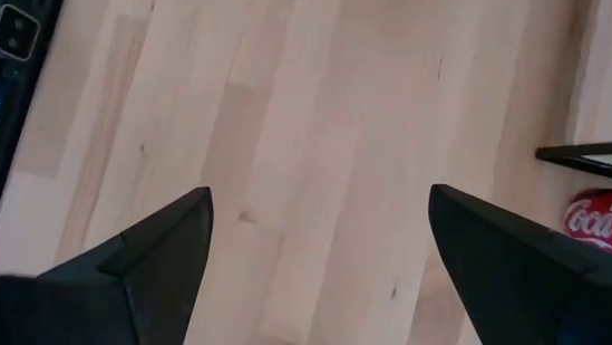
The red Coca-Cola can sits 33 cm from the gripper's fingertips.
